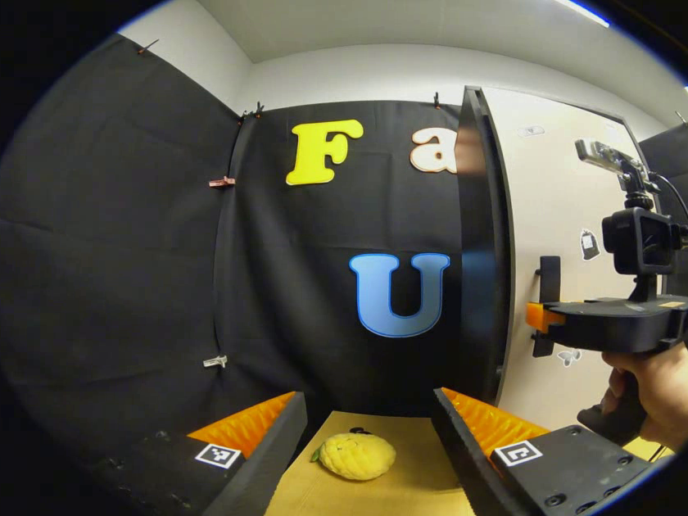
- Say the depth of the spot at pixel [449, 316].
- Roughly 75.2cm.
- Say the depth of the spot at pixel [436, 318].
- Roughly 75.8cm.
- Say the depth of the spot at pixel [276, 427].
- Roughly 9.5cm.
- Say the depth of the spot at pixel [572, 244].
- Roughly 28.6cm.
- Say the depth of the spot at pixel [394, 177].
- Roughly 84.8cm.
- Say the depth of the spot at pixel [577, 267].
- Roughly 28.1cm.
